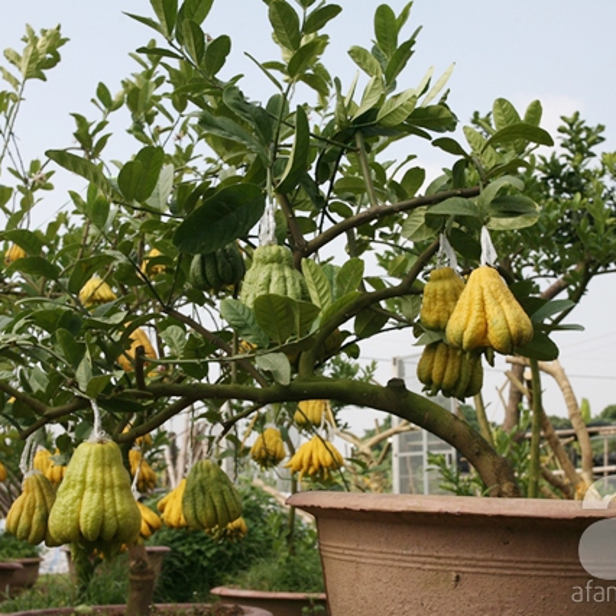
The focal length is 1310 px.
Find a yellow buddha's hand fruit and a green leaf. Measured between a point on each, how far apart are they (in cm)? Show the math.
Yellow buddha's hand fruit: at (96, 499), depth ≈ 170.7 cm
Green leaf: at (220, 219), depth ≈ 165.7 cm
Offset across the image ≈ 39.6 cm
Depth offset = 170.7 − 165.7 = 5.0 cm
Total distance = √(offset across the image² + depth offset²) = √(39.6² + 5.0²) = 39.9 cm
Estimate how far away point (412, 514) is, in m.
1.715
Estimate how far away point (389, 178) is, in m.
2.061
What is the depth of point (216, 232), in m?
1.656
